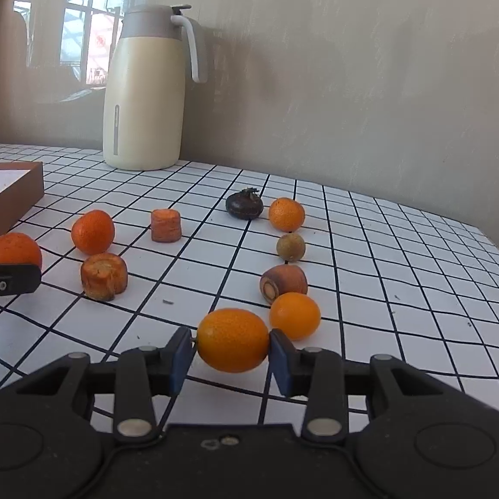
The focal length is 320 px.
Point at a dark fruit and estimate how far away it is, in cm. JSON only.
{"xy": [244, 204], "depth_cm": 36.0}
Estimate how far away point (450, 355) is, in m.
0.20
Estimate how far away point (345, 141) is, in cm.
52.5
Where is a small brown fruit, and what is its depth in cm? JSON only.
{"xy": [282, 279], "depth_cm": 22.7}
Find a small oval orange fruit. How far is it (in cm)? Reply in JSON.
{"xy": [232, 337], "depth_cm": 13.1}
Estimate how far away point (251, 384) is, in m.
0.17
